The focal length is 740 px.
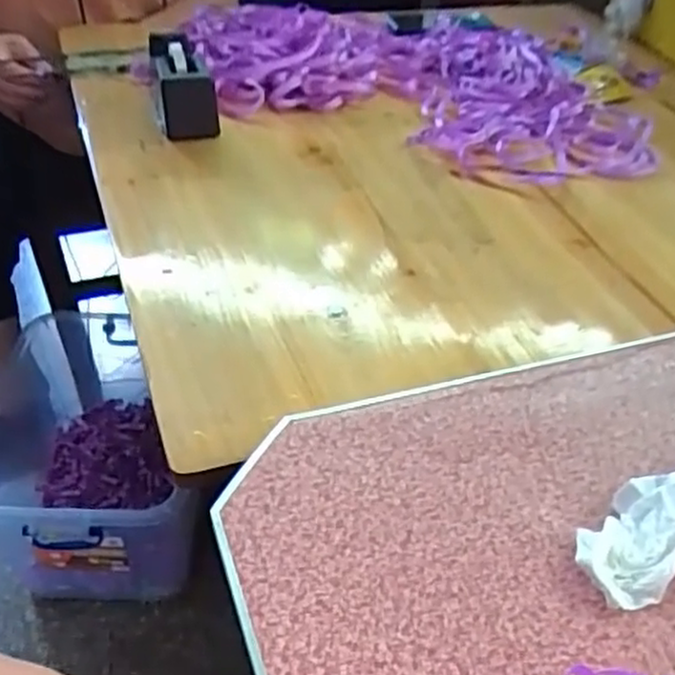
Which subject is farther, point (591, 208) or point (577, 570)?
point (591, 208)

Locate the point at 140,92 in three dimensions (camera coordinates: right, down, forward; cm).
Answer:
(-23.8, -29.1, 99.0)

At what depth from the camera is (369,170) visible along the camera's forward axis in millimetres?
867

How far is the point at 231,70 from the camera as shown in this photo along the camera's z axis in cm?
104.9

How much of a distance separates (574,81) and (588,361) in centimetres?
54.5

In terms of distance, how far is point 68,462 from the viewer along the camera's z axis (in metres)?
1.281

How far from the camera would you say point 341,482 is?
483mm

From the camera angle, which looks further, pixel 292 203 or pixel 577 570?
pixel 292 203

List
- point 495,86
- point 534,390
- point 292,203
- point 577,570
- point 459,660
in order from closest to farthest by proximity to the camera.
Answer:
1. point 459,660
2. point 577,570
3. point 534,390
4. point 292,203
5. point 495,86

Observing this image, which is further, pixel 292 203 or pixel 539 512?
pixel 292 203

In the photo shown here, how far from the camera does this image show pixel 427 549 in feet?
1.450

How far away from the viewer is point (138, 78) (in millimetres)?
1030

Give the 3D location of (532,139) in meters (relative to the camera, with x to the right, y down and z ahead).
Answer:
(0.233, -0.226, 0.911)

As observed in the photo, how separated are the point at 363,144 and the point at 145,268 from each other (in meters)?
0.291

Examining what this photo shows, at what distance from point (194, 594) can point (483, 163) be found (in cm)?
80.4

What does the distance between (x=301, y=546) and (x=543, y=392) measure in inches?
8.83

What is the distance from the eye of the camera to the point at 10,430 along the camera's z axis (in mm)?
1473

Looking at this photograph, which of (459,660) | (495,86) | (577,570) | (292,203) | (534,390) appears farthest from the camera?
(495,86)

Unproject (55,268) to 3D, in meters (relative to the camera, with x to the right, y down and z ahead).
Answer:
(-0.517, -0.115, 1.446)

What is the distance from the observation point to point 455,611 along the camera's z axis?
1.334 ft

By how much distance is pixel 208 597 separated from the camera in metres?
1.187

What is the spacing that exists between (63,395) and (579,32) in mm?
1075

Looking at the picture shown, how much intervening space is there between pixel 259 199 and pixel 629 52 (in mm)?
642
